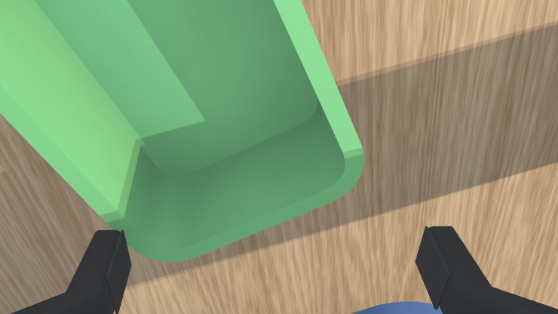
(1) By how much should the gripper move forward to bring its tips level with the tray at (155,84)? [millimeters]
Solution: About 47 mm.
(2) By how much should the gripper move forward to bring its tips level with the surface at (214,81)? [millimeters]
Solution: About 49 mm.
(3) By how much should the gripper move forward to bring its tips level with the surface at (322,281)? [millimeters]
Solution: About 56 mm.
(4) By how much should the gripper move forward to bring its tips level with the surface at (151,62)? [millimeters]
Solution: About 47 mm.
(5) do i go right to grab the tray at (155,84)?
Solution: no
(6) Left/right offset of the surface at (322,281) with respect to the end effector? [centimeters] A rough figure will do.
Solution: It's 3 cm to the right.
